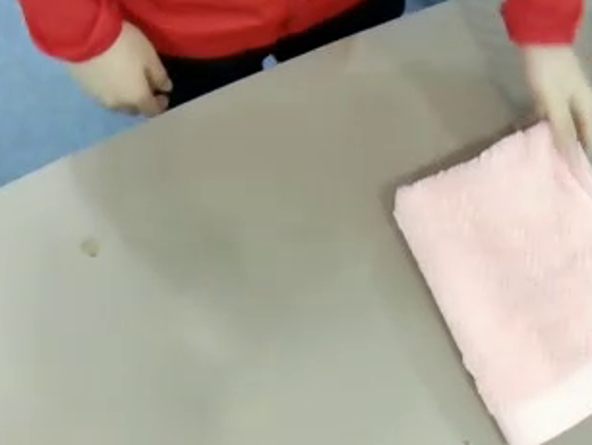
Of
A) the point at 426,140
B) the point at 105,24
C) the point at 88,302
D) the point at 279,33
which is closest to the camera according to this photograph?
the point at 105,24

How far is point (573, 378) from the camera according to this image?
1.882ft

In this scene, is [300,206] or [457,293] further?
[300,206]

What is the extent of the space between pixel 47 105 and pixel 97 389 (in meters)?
1.245

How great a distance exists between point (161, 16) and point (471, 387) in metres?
0.484

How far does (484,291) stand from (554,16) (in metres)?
0.268

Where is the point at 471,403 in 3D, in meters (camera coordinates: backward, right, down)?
(-0.623, 0.164, 0.165)

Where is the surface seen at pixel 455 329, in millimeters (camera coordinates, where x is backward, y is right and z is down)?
(-608, 142, 93)

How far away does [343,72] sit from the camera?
2.420 ft

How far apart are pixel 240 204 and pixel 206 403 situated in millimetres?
193

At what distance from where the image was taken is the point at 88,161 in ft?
2.237

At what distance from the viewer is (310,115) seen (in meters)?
0.716

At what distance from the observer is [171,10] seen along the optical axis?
27.44 inches

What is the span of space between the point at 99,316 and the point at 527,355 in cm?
38.8

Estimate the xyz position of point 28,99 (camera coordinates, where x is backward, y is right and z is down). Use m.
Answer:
(-1.682, -0.674, -0.322)

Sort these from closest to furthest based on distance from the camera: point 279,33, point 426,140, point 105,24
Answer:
point 105,24, point 426,140, point 279,33

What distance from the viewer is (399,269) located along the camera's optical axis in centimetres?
66.3

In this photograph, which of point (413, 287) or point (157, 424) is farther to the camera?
point (413, 287)

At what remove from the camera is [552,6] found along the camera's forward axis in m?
0.615

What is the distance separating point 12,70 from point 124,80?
1262mm

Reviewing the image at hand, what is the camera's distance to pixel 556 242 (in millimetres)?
623

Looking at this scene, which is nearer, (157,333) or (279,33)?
(157,333)

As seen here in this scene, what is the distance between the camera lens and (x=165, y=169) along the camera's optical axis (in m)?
0.684
